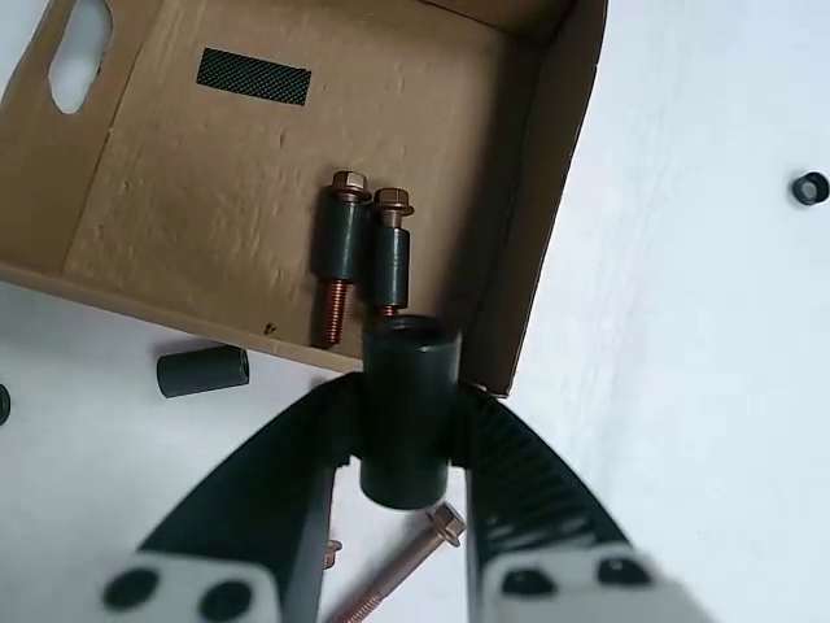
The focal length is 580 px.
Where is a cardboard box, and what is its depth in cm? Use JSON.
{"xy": [182, 196], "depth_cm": 25.8}
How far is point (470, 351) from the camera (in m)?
0.257
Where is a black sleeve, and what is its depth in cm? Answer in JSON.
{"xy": [409, 377], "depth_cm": 12.3}
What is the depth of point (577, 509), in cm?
9.5
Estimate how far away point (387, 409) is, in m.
0.126
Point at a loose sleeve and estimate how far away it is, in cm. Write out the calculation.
Location: (201, 374)
Opposite edges: (157, 378), (247, 362)
Size in pixels = sqrt((247 - 157)**2 + (378 - 362)**2) = 91 px
True size ~ 3.6 cm
Depth = focal length * true size / size in pixels = 580 * 3.6 / 91 = 22.9 cm
